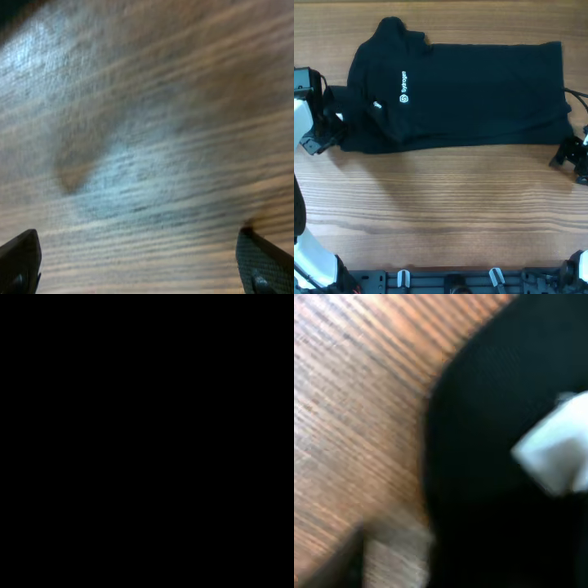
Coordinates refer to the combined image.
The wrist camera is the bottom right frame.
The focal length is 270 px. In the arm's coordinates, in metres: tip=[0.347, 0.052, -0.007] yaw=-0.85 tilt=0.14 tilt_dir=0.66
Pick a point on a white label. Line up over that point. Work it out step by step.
White label: at (575, 441)
Going straight down, the gripper lands at: (414, 522)
Offset right in the picture ~ 0.052 m
Offset up in the picture ~ 0.035 m
Picture right, in the arm's axes = (cos(yaw), sin(yaw)) = (cos(-0.85), sin(-0.85)) = (0.660, -0.751)
Picture up, in the arm's axes = (-sin(yaw), cos(yaw)) = (0.751, 0.660)
Move = offset right * picture right + offset up * picture up = 0.052 * (0.660, -0.751) + 0.035 * (0.751, 0.660) = (0.061, -0.016) m
Goal = tip + move = (0.347, 0.052) + (0.061, -0.016) = (0.408, 0.036) m
Distance to move = sqrt(0.061**2 + (-0.016)**2) = 0.063 m
Lined up to begin with (within 0.02 m)? 0.063 >= 0.02, so no
